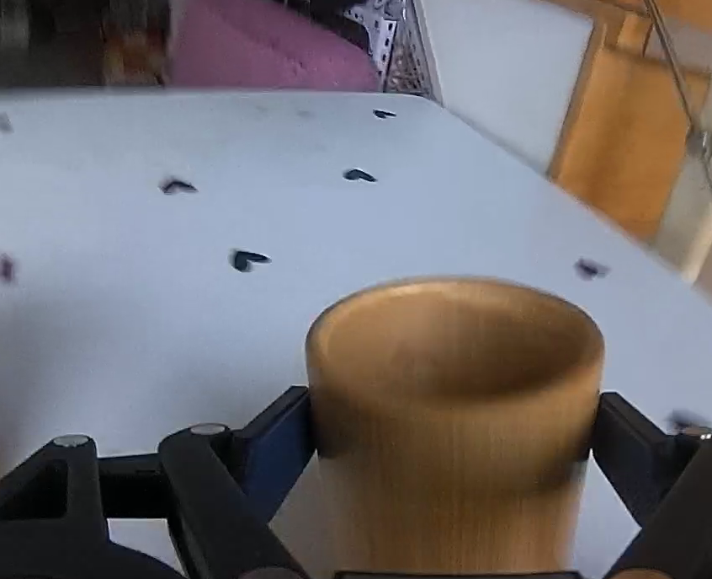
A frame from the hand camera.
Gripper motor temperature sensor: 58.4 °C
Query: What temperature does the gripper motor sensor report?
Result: The gripper motor sensor reports 58.4 °C.
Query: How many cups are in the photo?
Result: There is one cup in the photo.
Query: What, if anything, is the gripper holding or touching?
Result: The gripper is holding a brown, wood-coloured cup between its jaws.
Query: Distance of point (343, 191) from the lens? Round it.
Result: about 0.51 meters
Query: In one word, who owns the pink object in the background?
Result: Unknown
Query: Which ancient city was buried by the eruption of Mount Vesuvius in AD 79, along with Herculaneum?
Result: Pompeii
